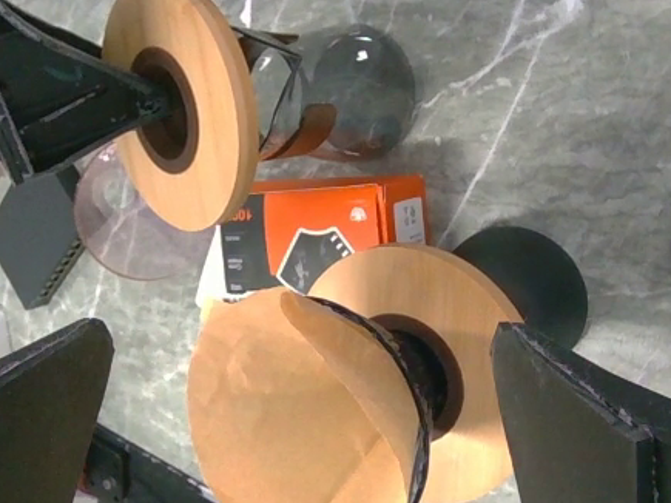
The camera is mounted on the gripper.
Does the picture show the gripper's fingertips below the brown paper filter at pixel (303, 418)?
no
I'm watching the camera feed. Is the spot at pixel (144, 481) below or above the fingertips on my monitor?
below
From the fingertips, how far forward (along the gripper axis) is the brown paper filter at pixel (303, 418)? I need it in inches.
0.8 inches
